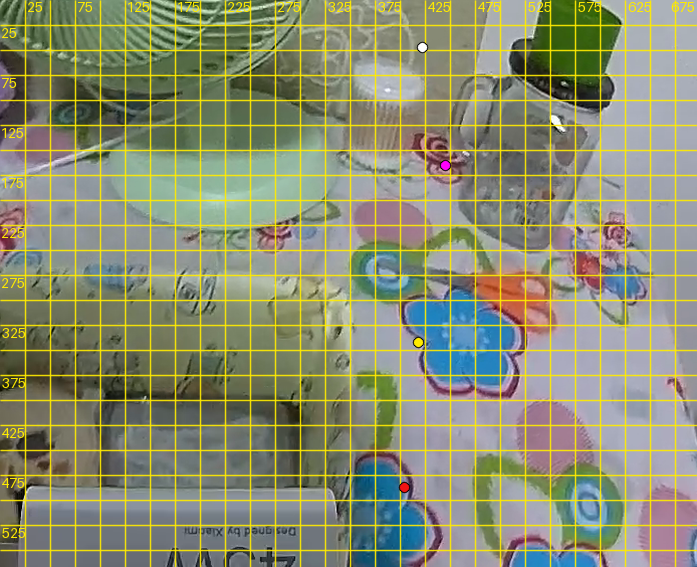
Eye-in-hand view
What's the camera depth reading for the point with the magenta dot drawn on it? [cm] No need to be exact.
52 centimetres or so.

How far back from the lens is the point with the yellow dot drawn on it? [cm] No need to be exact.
About 38 centimetres.

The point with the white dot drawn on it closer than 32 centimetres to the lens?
Nope

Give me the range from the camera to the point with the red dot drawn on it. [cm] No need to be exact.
Looks like 31 centimetres.

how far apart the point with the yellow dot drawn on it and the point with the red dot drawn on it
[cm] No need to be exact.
They're about 10 centimetres apart.

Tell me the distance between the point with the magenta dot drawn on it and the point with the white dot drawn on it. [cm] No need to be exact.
Straight line: 10 centimetres.

